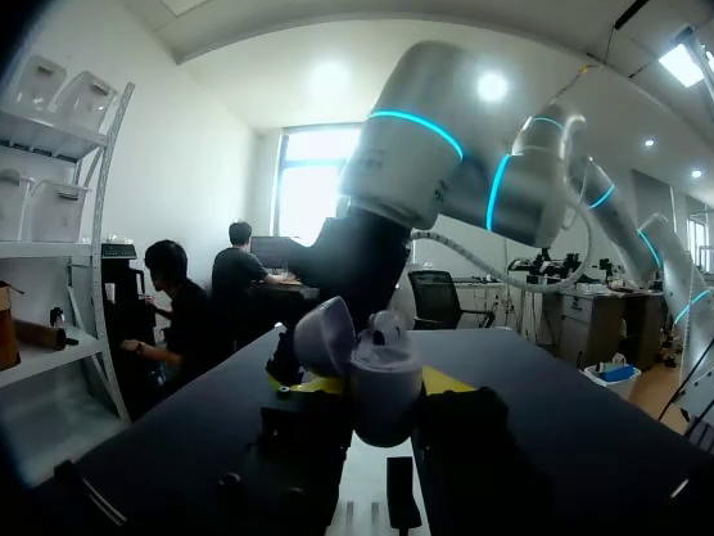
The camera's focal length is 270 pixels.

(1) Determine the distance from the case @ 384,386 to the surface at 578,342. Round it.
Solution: roughly 7 feet
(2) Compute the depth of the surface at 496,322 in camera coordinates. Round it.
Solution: roughly 8 feet
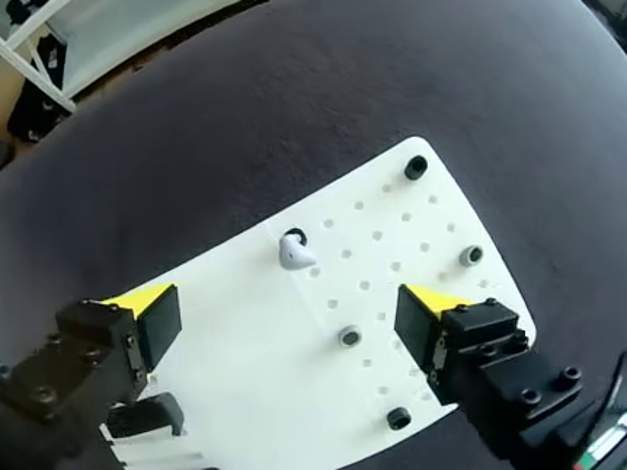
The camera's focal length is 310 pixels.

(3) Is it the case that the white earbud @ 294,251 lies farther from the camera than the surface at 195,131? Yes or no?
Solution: no
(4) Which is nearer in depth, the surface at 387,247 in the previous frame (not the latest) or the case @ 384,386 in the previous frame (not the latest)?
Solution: the case @ 384,386 in the previous frame (not the latest)
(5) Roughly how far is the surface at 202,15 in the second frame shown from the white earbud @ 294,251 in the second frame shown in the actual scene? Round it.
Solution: roughly 4 feet
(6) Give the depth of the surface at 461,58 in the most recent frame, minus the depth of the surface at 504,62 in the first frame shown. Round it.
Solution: -4 feet
